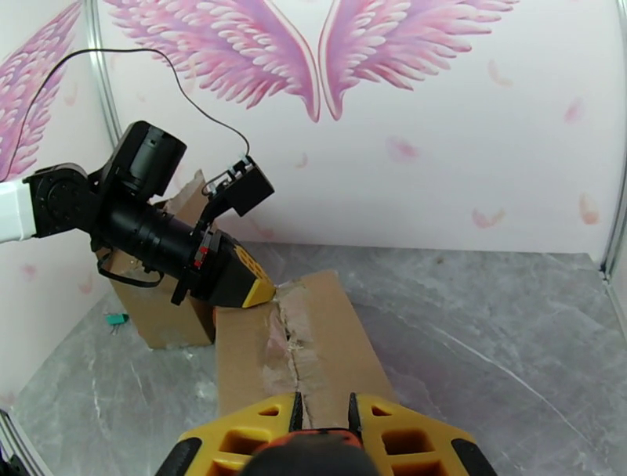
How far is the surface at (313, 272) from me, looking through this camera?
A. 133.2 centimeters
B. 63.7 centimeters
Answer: B
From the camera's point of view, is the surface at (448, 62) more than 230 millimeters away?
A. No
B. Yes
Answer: B
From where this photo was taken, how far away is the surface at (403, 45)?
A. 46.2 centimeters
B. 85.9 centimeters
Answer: A
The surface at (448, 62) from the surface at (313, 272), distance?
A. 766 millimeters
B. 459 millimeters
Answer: B
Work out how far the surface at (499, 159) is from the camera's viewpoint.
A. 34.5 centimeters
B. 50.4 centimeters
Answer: B
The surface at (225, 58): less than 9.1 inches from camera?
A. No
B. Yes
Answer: A
